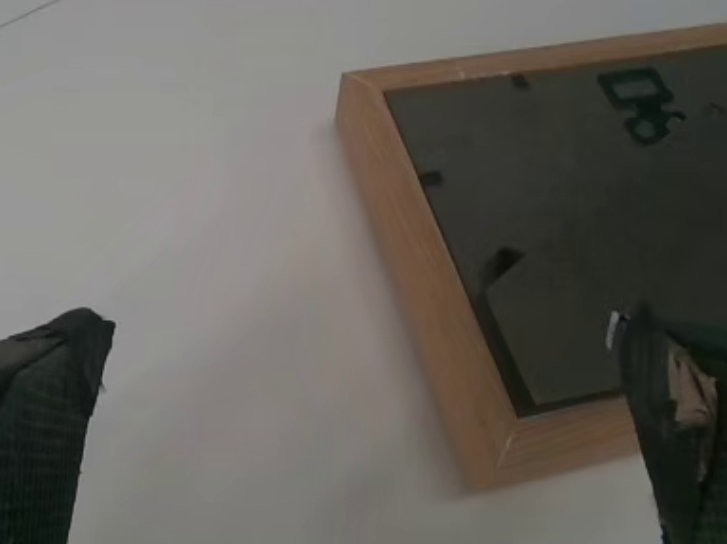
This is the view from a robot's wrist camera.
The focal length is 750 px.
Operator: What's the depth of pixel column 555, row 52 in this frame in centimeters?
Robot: 22.0cm
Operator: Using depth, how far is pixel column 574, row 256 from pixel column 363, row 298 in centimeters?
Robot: 5.3cm
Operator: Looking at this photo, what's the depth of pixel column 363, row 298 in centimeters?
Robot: 19.7cm
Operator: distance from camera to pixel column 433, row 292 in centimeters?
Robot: 17.6cm
